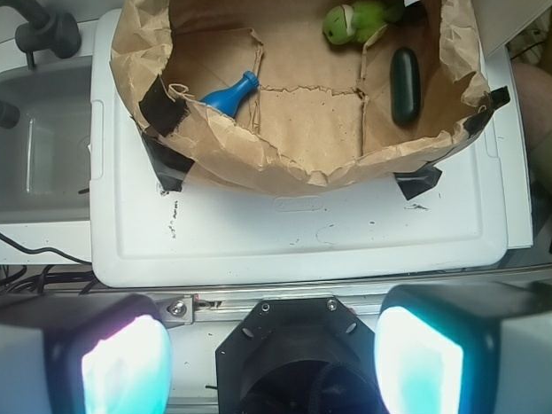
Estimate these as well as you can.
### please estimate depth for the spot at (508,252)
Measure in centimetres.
29.1 centimetres

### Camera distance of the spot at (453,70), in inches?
7.6 inches

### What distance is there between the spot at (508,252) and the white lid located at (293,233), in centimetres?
22.2 centimetres

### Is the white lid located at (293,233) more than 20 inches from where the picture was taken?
no

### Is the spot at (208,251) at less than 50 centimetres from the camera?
yes

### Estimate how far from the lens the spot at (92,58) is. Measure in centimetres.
29.7 centimetres

